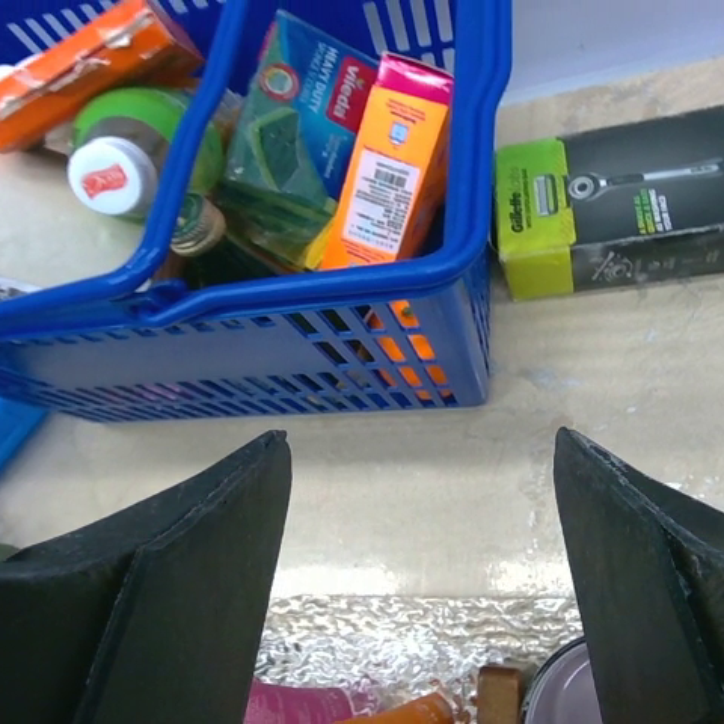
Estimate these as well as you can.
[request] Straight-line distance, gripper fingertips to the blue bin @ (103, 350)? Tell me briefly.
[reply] Right now, the blue bin @ (103, 350) is 23.4 centimeters from the gripper tips.
